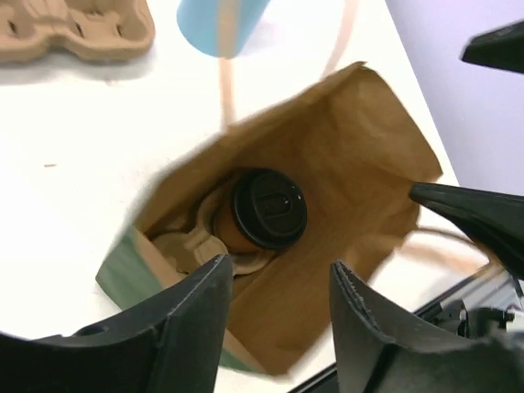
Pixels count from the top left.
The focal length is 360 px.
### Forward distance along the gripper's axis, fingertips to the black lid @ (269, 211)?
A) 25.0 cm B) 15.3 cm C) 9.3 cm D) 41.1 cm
B)

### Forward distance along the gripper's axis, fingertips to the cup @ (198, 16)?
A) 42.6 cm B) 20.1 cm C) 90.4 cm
A)

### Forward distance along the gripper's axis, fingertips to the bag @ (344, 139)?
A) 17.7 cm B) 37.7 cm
A)

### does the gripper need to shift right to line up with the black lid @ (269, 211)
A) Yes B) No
B)

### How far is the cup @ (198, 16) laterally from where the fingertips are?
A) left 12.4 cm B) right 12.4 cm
A)

